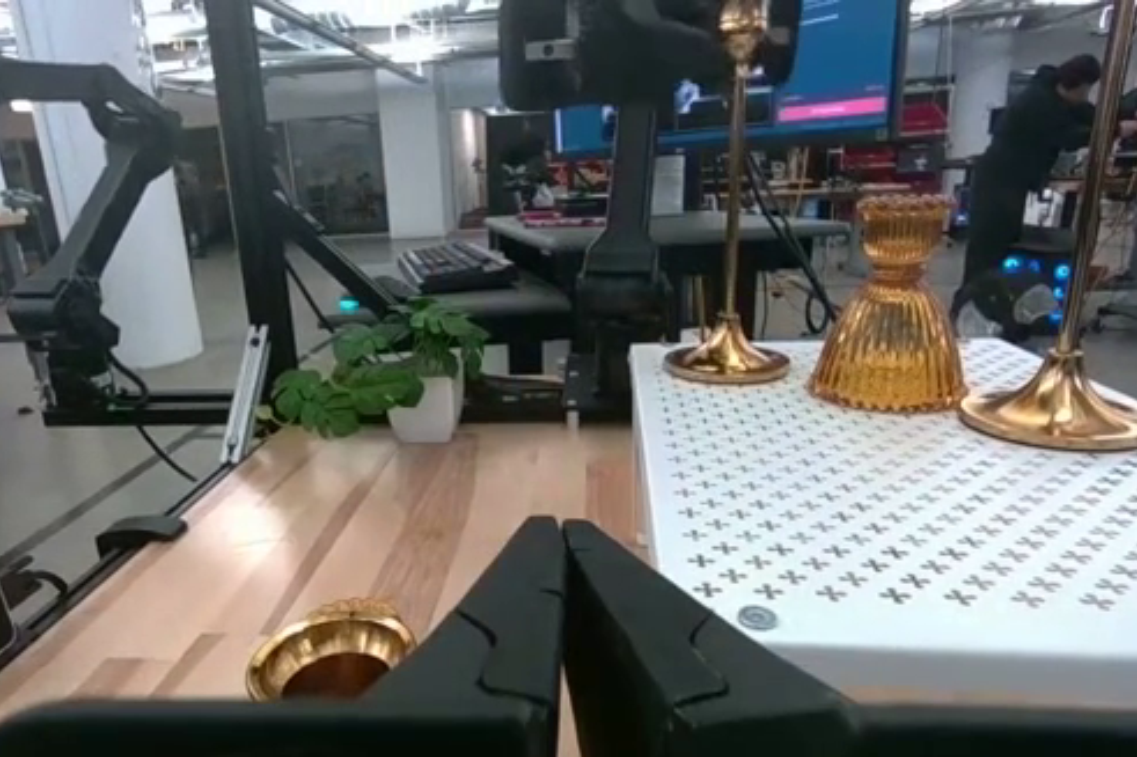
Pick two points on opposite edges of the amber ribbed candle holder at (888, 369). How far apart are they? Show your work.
Actual span: about 9.6 cm
Edge pixels: (886, 197), (886, 410)
Span in pixels = 410 - 197 = 213 px
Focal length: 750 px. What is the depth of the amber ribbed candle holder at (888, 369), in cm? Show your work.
Distance from the camera = focal length * actual span / span in pixels = 750 * 9.6 / 213 = 33.8 cm
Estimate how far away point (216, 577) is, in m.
0.49
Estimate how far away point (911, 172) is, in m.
4.07
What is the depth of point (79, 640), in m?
0.43
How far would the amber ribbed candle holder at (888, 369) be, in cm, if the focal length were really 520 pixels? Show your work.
Distance from the camera = focal length * actual span / span in pixels = 520 * 9.6 / 213 = 23.4 cm
